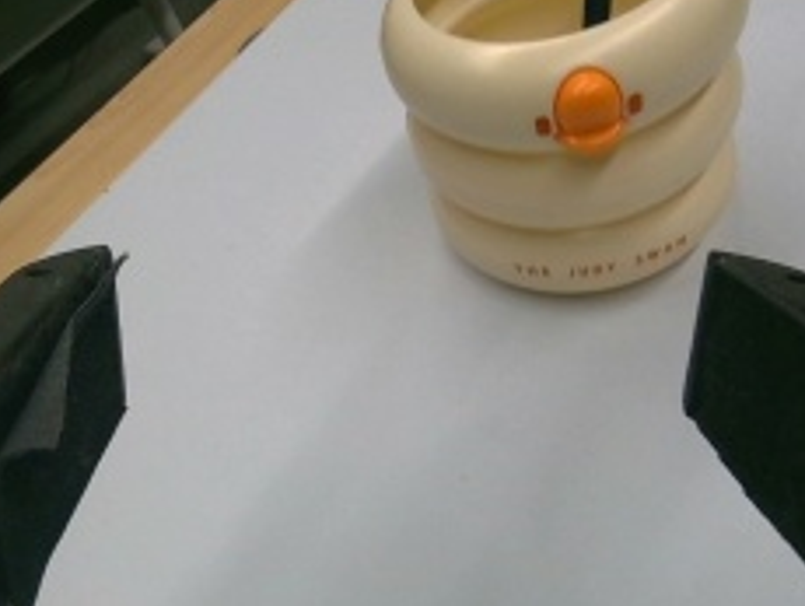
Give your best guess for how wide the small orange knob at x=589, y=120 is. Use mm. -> 16 millimeters
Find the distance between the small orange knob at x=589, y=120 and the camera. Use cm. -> 19 centimeters
